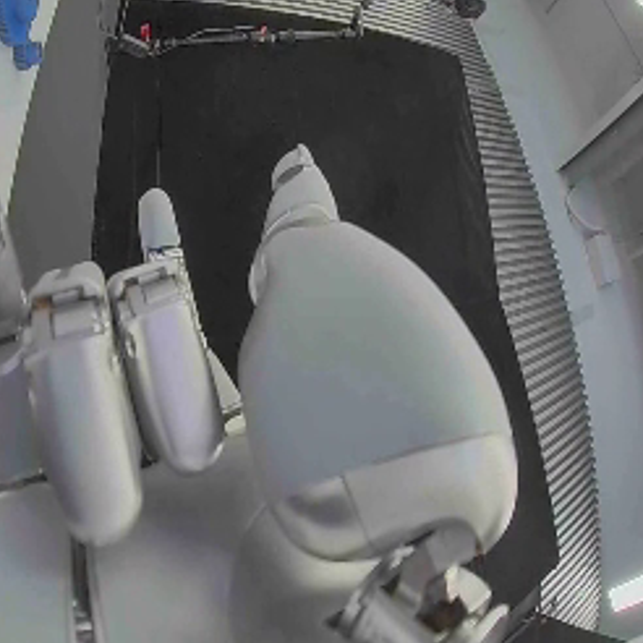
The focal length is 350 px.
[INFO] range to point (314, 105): 101 cm
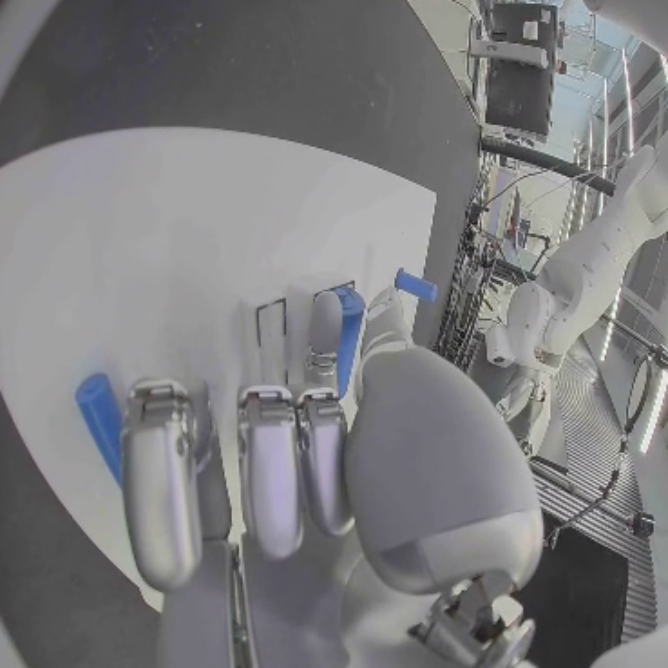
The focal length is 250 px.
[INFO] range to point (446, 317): 58 cm
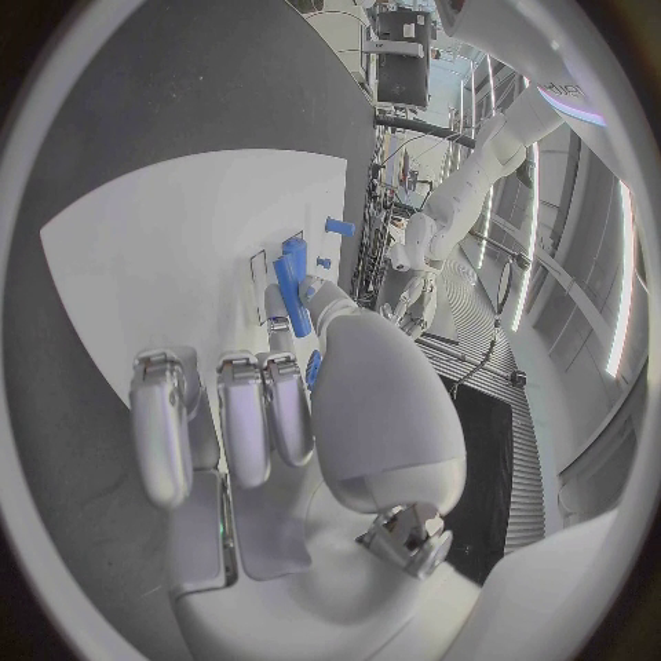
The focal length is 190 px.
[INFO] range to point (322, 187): 24 cm
